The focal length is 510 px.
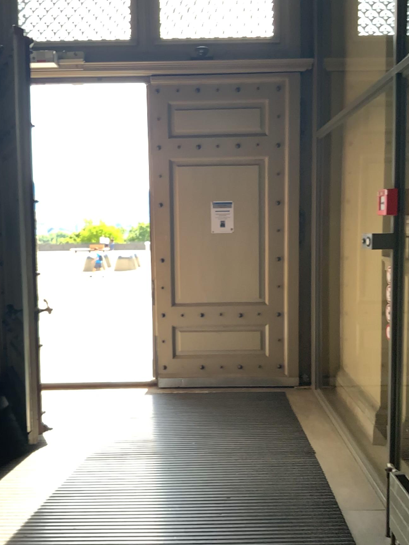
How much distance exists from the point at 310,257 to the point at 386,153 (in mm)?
1840

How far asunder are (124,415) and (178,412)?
442mm

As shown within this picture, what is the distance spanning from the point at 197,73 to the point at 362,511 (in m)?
3.69

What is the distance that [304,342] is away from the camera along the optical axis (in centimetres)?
472

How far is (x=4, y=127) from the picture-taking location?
172 inches

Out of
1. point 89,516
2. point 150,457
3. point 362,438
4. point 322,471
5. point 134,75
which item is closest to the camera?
point 89,516

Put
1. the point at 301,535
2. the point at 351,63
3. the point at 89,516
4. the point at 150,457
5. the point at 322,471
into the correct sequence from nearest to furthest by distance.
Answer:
the point at 301,535
the point at 89,516
the point at 322,471
the point at 150,457
the point at 351,63

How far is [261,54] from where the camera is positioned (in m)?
4.50

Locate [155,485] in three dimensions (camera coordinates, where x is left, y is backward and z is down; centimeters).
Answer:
(29, -302, 127)

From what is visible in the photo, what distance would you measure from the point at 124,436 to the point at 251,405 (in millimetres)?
1174

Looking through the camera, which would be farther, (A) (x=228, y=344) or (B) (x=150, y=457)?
(A) (x=228, y=344)

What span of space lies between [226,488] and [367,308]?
1.69 m

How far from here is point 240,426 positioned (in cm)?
387

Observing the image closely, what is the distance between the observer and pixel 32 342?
357cm

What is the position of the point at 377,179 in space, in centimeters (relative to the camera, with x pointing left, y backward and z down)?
(-125, -365, -68)

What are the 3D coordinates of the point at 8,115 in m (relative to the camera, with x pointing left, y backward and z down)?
(1.60, -4.13, -1.28)

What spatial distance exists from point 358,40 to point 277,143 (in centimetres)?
112

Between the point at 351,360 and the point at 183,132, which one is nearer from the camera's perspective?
the point at 351,360

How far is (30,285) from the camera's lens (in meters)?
3.58

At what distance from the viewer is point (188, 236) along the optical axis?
187 inches

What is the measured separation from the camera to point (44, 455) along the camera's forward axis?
3462 millimetres

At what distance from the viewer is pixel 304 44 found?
14.7 feet

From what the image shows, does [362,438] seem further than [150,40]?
No
